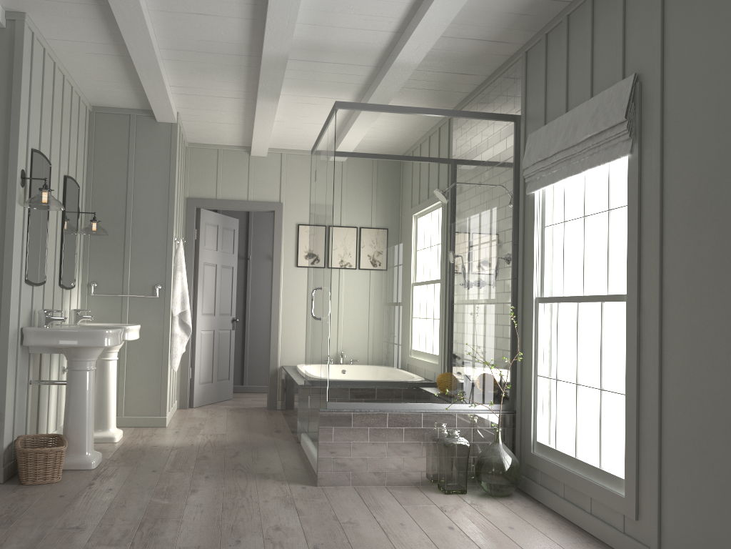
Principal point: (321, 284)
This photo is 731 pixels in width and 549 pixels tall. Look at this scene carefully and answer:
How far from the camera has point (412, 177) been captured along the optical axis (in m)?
3.98

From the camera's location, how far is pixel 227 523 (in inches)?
122

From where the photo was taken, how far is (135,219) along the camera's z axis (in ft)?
18.2

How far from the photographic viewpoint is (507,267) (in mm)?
4053

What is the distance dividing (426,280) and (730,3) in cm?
210

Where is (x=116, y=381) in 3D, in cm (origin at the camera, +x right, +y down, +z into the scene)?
(-178, 84, 547)

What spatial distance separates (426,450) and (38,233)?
9.39 feet

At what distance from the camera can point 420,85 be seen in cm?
478

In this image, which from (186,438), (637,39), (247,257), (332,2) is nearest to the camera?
(637,39)

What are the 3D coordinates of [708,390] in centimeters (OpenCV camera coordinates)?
(146, 40, 239)

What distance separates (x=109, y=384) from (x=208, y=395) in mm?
2066

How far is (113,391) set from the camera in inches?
194

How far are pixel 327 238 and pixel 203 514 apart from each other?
72.0 inches

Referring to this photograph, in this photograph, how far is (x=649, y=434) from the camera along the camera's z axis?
2.71 meters

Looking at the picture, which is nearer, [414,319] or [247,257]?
[414,319]

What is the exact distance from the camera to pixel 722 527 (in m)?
2.29

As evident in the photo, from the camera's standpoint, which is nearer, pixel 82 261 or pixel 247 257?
pixel 82 261

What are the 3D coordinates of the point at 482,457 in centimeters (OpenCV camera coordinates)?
(95, 102, 371)

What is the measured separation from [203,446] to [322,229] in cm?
190

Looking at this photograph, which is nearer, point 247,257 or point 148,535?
point 148,535

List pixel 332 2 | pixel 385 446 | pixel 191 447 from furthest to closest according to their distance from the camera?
pixel 191 447 → pixel 385 446 → pixel 332 2

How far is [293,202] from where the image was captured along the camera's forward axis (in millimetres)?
6781

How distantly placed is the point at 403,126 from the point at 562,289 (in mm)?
1399
